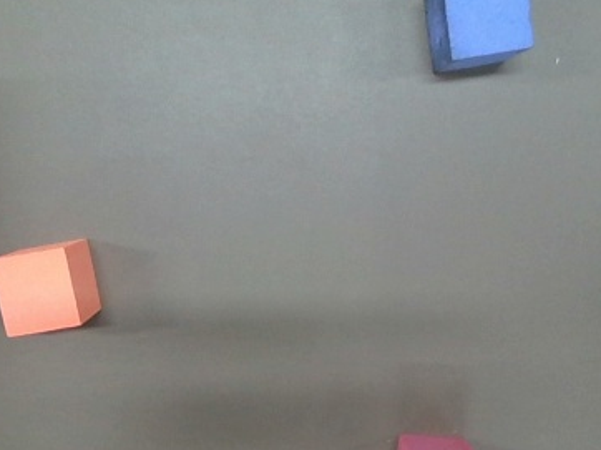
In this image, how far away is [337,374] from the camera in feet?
1.824

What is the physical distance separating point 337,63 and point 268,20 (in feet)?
0.214

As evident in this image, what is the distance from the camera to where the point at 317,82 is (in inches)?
21.05

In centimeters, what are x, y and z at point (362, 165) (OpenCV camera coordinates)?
(5.1, -4.8, 54.1)

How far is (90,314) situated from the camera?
1.680 ft

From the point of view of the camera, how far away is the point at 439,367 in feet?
1.831

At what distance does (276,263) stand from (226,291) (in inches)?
1.93

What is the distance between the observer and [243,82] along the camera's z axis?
53.3cm

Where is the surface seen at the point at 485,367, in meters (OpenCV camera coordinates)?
(0.162, 0.125, 0.559)

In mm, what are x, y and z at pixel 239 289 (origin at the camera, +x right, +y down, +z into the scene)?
(-52, 56, 547)

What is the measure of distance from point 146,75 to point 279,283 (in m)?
0.202

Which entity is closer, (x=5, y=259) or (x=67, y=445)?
(x=5, y=259)

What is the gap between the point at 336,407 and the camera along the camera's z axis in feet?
1.832

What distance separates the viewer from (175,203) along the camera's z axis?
0.540 meters

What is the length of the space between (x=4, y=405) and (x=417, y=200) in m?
0.405

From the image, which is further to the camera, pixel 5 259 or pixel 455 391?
pixel 455 391

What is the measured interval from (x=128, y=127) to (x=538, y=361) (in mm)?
403

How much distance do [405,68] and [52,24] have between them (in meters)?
0.287

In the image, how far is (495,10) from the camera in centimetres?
47.5

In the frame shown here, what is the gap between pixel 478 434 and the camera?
56.5 centimetres
